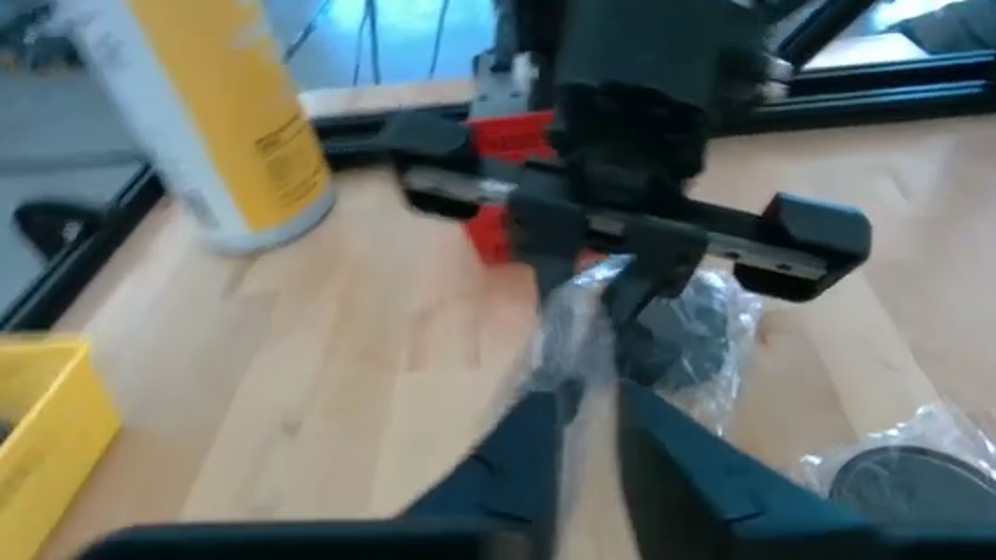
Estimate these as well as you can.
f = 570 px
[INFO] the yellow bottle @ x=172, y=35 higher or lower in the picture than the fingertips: Higher
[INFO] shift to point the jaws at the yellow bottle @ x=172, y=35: 0.216 meters left and 0.090 meters up
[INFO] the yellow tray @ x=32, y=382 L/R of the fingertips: Left
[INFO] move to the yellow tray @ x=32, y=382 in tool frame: 0.277 meters left, 0.087 meters down and 0.170 meters forward
